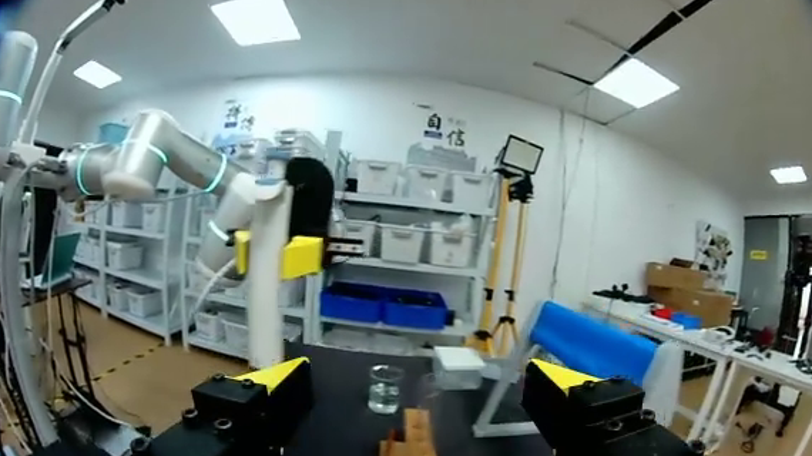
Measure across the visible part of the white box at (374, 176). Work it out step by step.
True size ≈ 25.8 cm
Endpoints: (358, 175), (396, 179)
Size in pixels = √((396 - 358)² + (179 - 175)²) = 38 px
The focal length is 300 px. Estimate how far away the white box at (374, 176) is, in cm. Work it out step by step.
Depth = focal length × true size / size in pixels = 300 × 25.8 / 38 = 203.7 cm
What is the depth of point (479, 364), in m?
0.69
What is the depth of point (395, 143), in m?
2.46
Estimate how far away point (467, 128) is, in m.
2.51
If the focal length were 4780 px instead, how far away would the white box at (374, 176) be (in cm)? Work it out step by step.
Depth = focal length × true size / size in pixels = 4780 × 25.8 / 38 = 3245.4 cm
